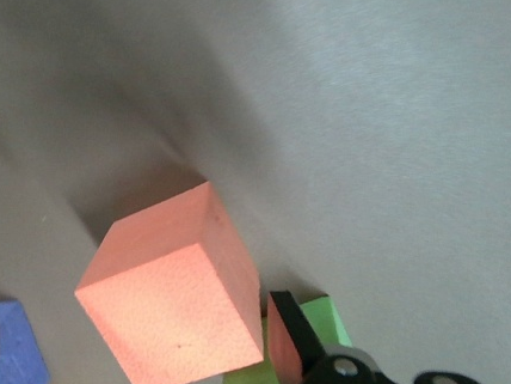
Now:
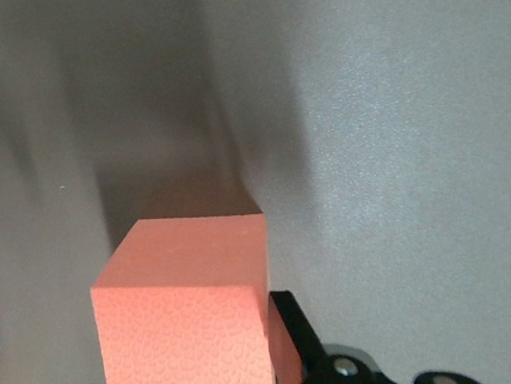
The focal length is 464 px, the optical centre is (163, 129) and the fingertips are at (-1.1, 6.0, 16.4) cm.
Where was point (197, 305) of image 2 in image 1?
[157, 275]
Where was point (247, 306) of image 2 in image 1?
[196, 261]
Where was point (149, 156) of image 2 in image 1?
[104, 168]
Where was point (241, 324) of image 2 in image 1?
[196, 277]
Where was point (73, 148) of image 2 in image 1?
[40, 182]
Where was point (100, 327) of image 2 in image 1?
[94, 319]
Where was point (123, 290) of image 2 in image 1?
[99, 283]
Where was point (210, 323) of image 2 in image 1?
[173, 286]
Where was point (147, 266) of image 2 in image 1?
[116, 258]
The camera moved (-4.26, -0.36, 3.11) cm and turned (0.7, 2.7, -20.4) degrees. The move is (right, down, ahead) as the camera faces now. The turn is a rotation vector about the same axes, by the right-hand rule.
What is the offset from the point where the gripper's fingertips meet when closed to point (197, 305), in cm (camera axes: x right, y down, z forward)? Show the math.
Same point in image 1: (157, 275)
Lens distortion: small
Corrected for the turn = (157, 275) rotated by (-0.7, -2.7, 20.4) degrees = (84, 267)
Disparity in x = 84 - 197 = -113 px
Pixels from centre = 84 - 163 = -79 px
Depth = (focal length × move right - pixels from centre × move ahead) / disparity = (464 × (-4.26) - (-79) × 3.11) / (-113) = (-1976.64 - (-245.69)) / (-113) = -1730.95 / (-113) = 15.3 cm
Right of the camera = (x - centre x) × depth / focal length = (197 - 163) × 15.3 / 464 = 1.1 cm
Down from the camera = (y - centre y) × depth / focal length = (305 - 129) × 15.3 / 464 = 5.8 cm
From the fingertips = (right, down, depth) - fingertips = (1.1, 5.8, 15.3) - (-1.1, 6.0, 16.4) = (2.2, -0.2, -1.1) cm
If I closed now, would that point be between the fingertips? maybe
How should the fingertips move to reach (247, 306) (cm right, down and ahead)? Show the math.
Same point in image 1: (196, 261)
Lens distortion: small
Corrected for the turn = (196, 261) rotated by (-0.7, -2.7, 20.4) degrees = (125, 266)
Disparity in x = 125 - 247 = -122 px
Pixels from centre = 125 - 163 = -38 px
Depth = (focal length × move right - pixels from centre × move ahead) / disparity = (464 × (-4.26) - (-38) × 3.11) / (-122) = (-1976.64 - (-118.18)) / (-122) = -1858.46 / (-122) = 15.2 cm
Right of the camera = (x - centre x) × depth / focal length = (247 - 163) × 15.2 / 464 = 2.8 cm
Down from the camera = (y - centre y) × depth / focal length = (306 - 129) × 15.2 / 464 = 5.8 cm
From the fingertips = (right, down, depth) - fingertips = (2.8, 5.8, 15.2) - (-1.1, 6.0, 16.4) = (3.9, -0.2, -1.2) cm
If I closed now, would that point be between the fingertips? maybe
